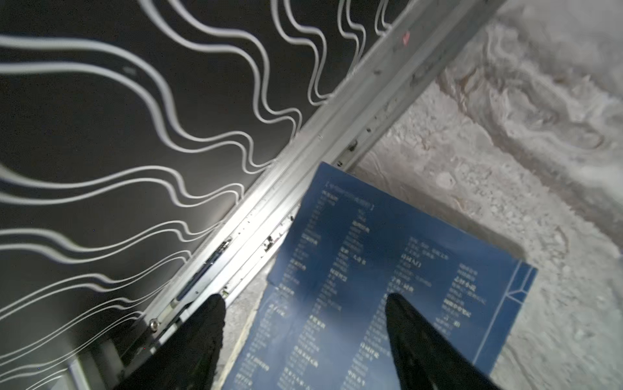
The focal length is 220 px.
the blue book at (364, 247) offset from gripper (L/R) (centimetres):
right 3.5
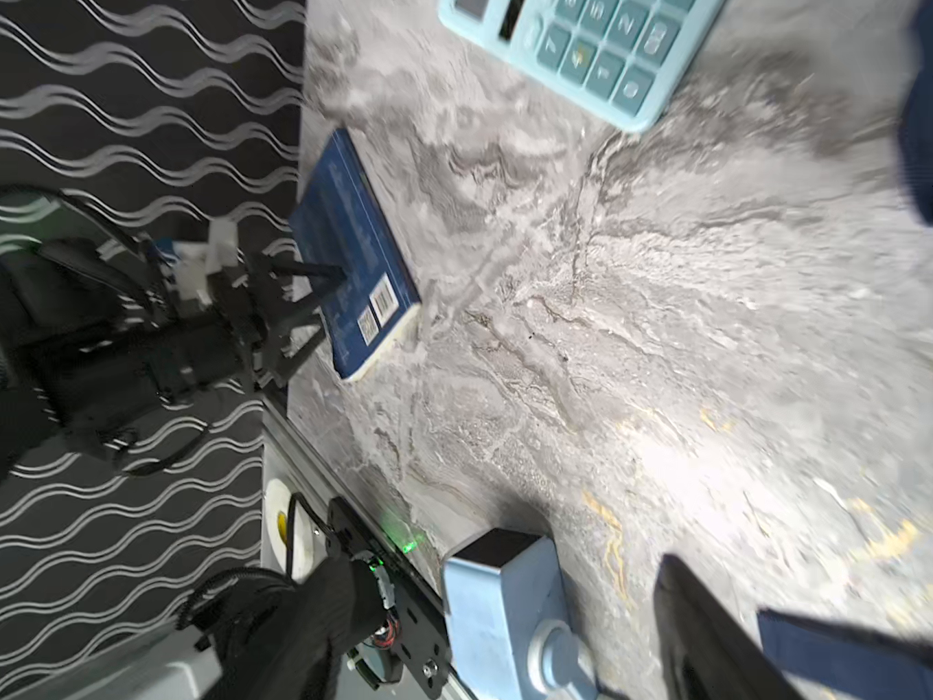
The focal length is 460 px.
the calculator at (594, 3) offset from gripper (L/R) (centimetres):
right 4.1
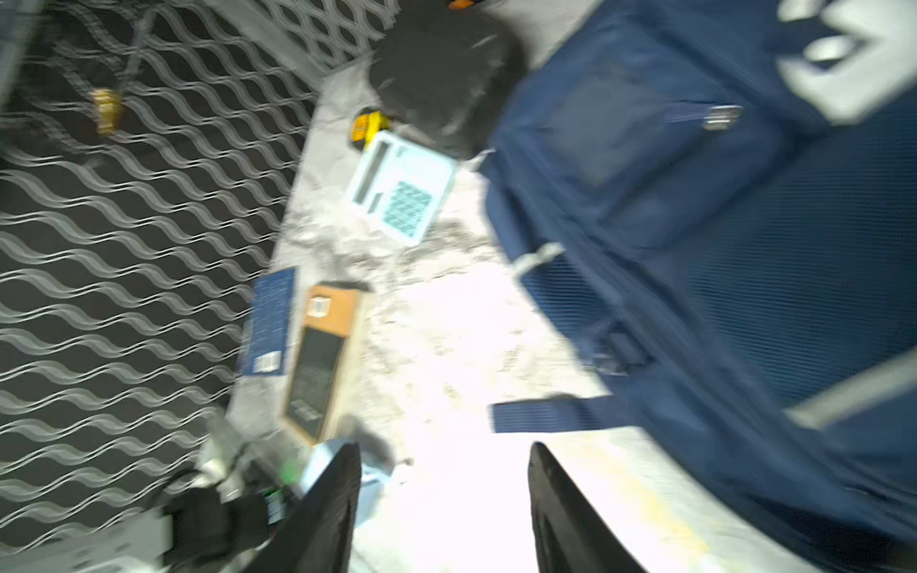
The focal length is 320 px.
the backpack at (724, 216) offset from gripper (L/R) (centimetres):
right 17.5
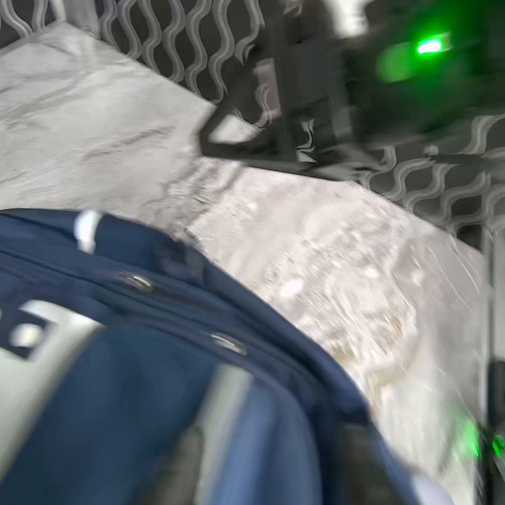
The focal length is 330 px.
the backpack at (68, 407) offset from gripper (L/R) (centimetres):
left 12.2
